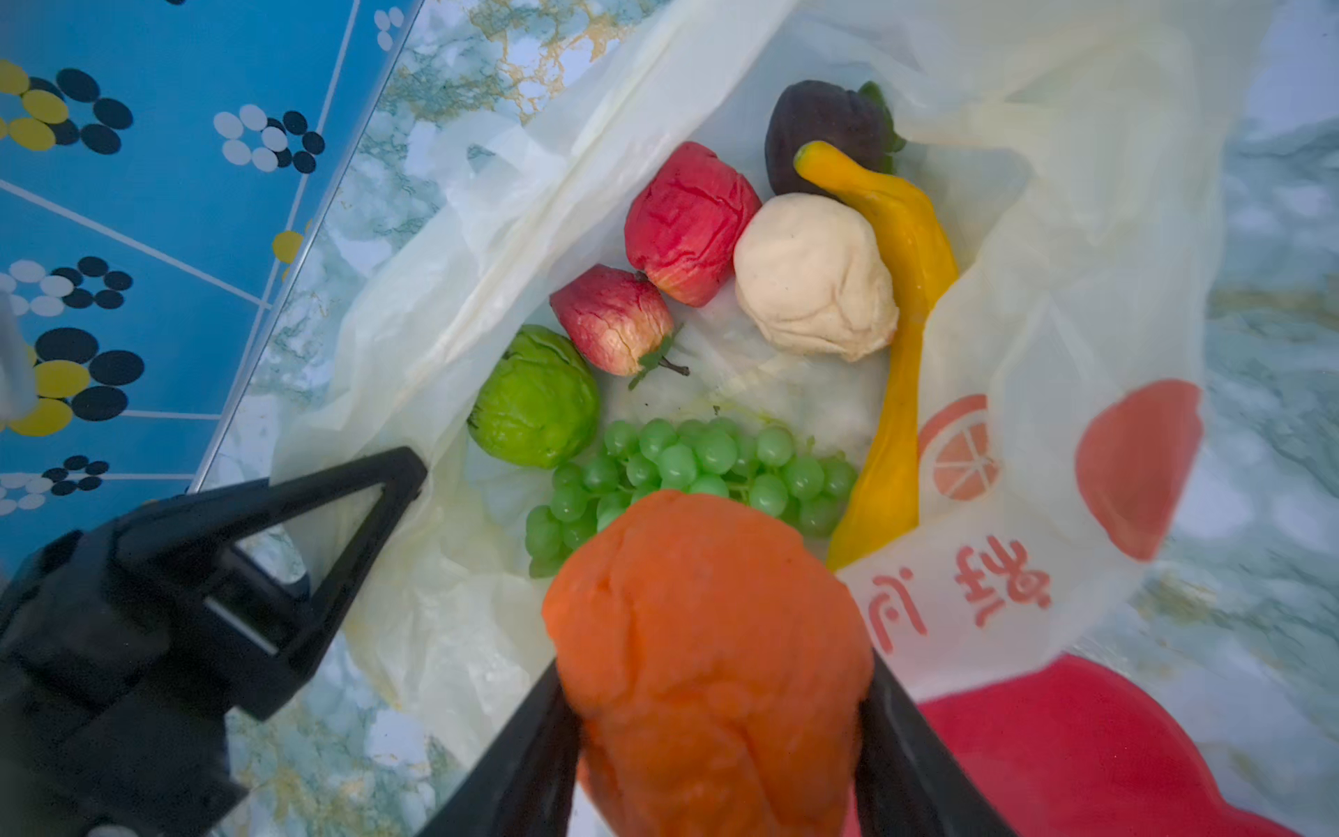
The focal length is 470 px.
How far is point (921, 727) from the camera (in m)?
0.079
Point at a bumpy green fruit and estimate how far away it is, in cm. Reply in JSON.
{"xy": [535, 398], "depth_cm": 23.3}
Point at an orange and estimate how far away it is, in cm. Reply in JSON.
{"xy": [710, 637], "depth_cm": 7.6}
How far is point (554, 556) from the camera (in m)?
0.236
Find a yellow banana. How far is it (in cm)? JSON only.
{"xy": [898, 361], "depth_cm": 21.4}
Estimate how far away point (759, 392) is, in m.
0.260
